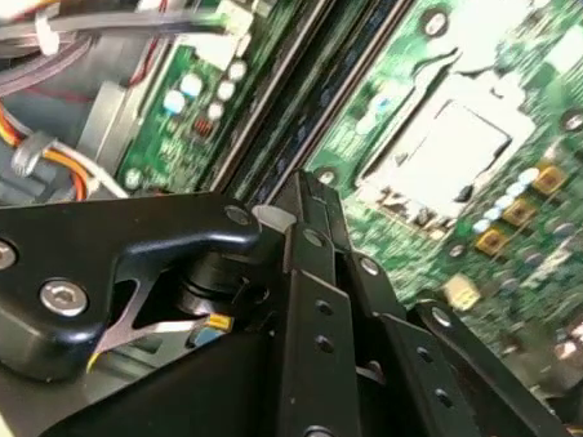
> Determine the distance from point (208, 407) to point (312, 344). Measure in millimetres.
21 millimetres
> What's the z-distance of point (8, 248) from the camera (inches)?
3.0 inches
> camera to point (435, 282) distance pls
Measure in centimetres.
25.9 centimetres
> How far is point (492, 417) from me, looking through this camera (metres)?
0.104 metres
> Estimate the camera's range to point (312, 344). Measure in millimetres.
83 millimetres
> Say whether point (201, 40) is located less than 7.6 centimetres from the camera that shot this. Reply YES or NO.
NO
